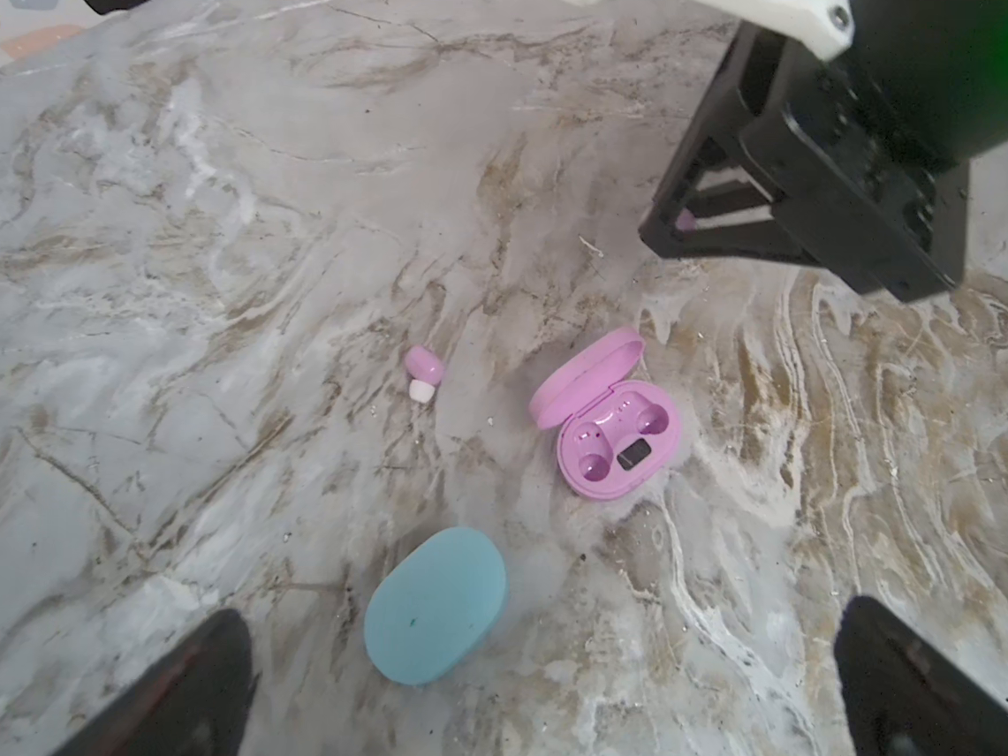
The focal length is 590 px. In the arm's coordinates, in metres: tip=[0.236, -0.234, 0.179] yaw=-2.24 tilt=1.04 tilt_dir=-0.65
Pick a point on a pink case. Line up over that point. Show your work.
Pink case: pixel (608, 411)
Where the gripper would land: (551, 688)
Error right in the picture ≈ 0.028 m
Error up in the picture ≈ 0.098 m
Picture right, in the arm's axes = (cos(yaw), sin(yaw)) = (cos(-2.24), sin(-2.24)) = (-0.620, -0.784)
Picture up, in the arm's axes = (-sin(yaw), cos(yaw)) = (0.784, -0.620)
Move = error right · picture right + error up · picture up = 0.028 · (-0.620, -0.784) + 0.098 · (0.784, -0.620) = (0.059, -0.083) m
Goal = tip + move = (0.236, -0.234) + (0.059, -0.083) = (0.295, -0.317) m
Distance to move = √(0.059² + (-0.083)²) = 0.102 m
Lined up already (within 0.02 m)? 0.102 ≥ 0.02, so no
